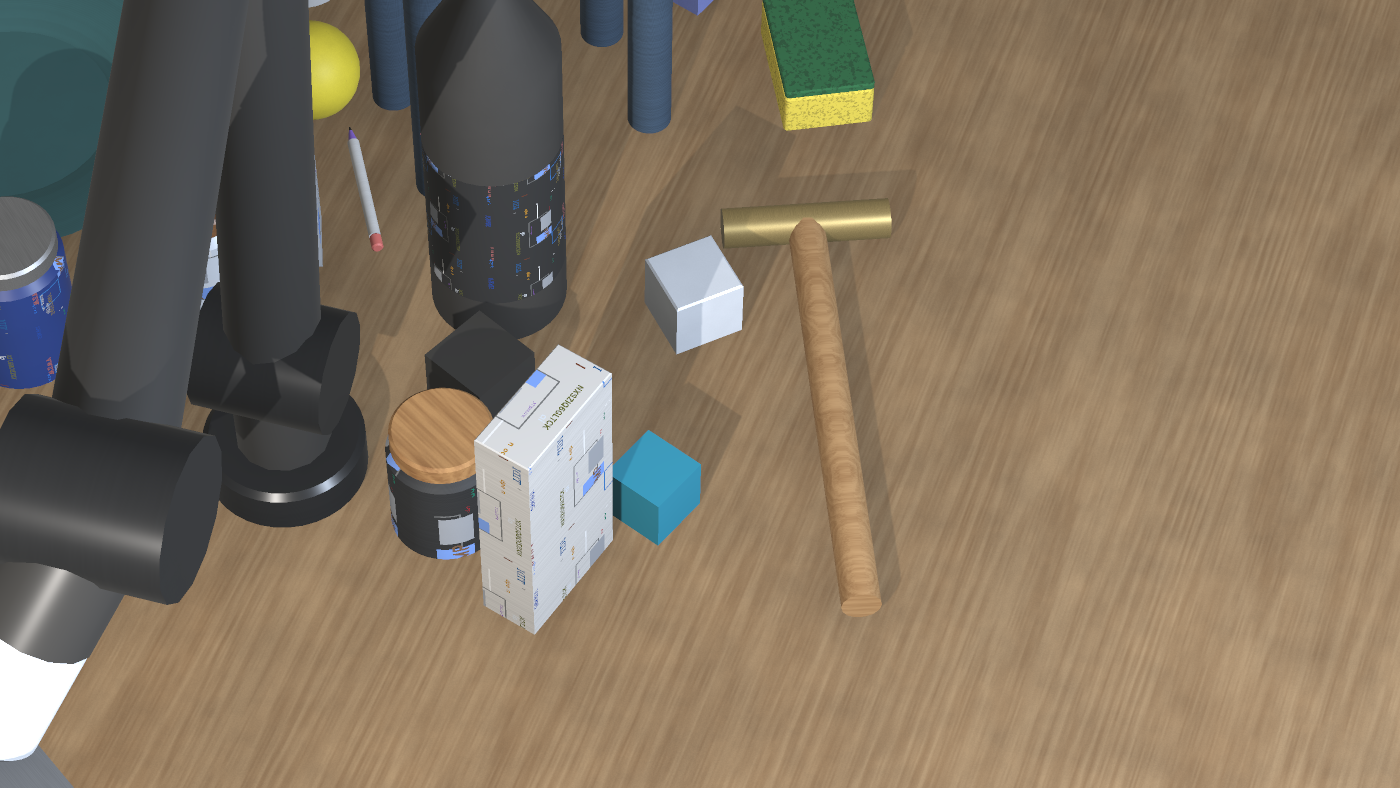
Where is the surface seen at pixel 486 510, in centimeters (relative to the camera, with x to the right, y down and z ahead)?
(-12.5, 6.8, 208.0)

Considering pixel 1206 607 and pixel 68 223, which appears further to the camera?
pixel 68 223

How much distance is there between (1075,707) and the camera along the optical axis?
2.132 metres

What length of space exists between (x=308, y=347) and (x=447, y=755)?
255mm

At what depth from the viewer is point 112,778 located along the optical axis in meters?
2.091

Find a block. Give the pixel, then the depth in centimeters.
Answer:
(655,487), 217.2 centimeters

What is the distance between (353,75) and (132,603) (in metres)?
0.413

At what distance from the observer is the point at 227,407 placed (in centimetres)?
212.8

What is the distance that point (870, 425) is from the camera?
7.397 feet

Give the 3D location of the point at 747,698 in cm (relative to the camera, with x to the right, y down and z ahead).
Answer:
(2.8, 18.3, 213.2)

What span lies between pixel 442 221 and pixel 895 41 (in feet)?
1.322

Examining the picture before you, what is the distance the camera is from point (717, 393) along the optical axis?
7.440 ft

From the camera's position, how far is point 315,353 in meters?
2.099

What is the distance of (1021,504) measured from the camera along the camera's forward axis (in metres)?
2.220

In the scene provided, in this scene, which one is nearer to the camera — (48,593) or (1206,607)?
(48,593)

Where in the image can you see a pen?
[364,192]

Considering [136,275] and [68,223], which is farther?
[68,223]

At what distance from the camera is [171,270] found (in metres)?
1.595

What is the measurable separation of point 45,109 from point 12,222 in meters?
0.220
